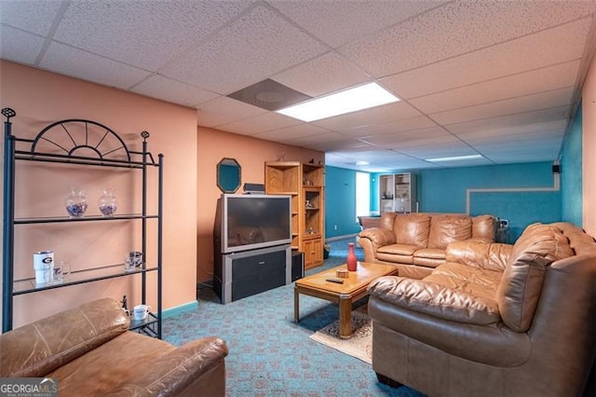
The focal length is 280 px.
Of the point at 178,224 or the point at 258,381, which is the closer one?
the point at 258,381

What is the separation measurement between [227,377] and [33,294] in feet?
5.22

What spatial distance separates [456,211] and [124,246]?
8769 mm

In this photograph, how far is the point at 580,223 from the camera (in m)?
2.51

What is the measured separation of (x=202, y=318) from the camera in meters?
2.84

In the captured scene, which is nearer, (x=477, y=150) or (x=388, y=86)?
(x=388, y=86)

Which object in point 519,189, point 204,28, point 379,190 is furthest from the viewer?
point 379,190

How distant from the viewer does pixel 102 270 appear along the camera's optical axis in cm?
232

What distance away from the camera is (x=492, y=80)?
2293 mm

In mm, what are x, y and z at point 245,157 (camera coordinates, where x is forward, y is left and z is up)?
(4328, 808, 622)

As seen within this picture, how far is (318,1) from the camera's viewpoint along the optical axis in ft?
4.52

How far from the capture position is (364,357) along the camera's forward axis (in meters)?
2.10

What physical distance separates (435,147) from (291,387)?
4.91 metres

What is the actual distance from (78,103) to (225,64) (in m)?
1.31

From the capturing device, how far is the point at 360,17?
1504 millimetres

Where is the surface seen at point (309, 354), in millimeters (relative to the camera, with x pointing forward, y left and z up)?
(2160, -89, -1195)

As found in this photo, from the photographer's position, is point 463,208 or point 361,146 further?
point 463,208

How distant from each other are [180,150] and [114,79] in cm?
84

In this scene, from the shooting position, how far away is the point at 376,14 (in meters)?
1.48

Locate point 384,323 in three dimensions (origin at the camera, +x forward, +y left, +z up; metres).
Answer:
(1.73, -0.53, -0.77)

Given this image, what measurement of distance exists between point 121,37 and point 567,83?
337cm

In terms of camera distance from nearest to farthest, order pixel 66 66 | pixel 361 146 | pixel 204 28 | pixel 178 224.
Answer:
pixel 204 28
pixel 66 66
pixel 178 224
pixel 361 146

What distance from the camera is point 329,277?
285 centimetres
